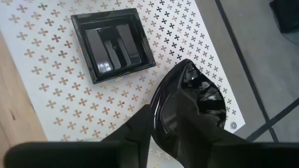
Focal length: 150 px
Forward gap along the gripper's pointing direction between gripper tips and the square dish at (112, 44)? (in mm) Still 56 mm.
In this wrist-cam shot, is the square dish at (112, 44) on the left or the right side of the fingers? I'm going with left.
